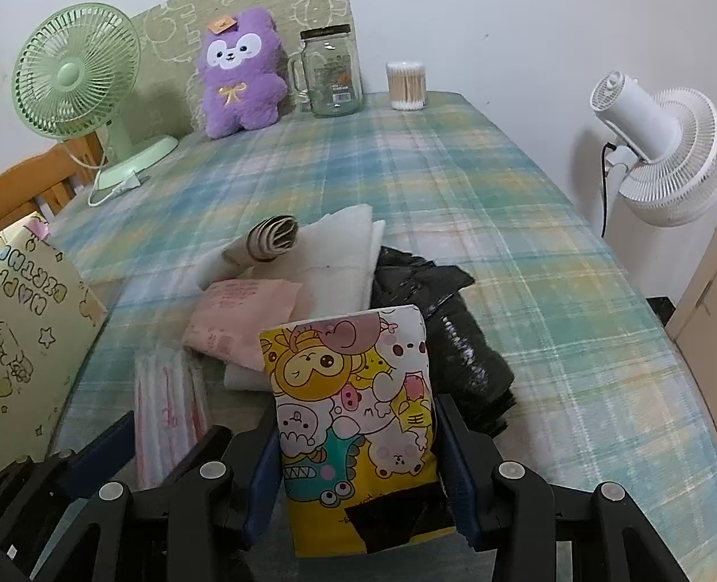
> Which is the far one, the surface at (421, 20) or the surface at (247, 374)? Return JSON.
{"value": "surface at (421, 20)"}
> The surface at (232, 64) farther than the surface at (304, 441) by, in millimetres? Return JSON.
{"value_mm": 337}
> How far is the surface at (489, 26) away from the surface at (591, 286), in millimetres? Return JSON.
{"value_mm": 546}
> Taking 40 millimeters as the threshold, is the surface at (290, 576) beyond it from the camera? Return JSON.
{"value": true}
> Could you check which is nearer to the camera, the surface at (591, 286) or the surface at (489, 26)? Return JSON.
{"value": "surface at (591, 286)"}
> Measure the straight-line distance from the surface at (247, 374) to the surface at (232, 64). (in millimetres) Return JSON.
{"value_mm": 495}
